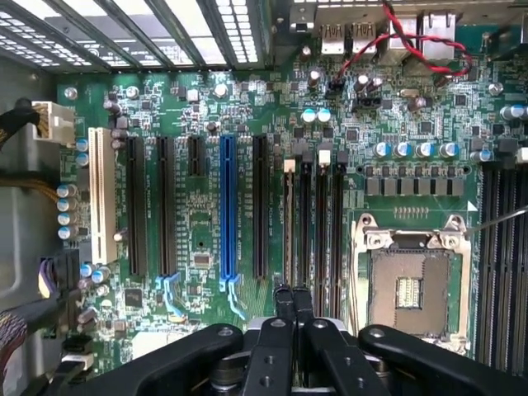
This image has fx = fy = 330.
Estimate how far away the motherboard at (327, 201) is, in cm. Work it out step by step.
Physical size ~ 26.9 cm
Edges: (60, 214), (480, 195)
Size in the image = sqrt((480 - 60)**2 + (214 - 195)**2) = 420 px
Distance = focal length * physical size / size in the image = 330 * 26.9 / 420 = 21.1 cm
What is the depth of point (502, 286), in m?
0.200
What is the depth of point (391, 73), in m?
0.201
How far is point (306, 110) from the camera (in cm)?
19.8
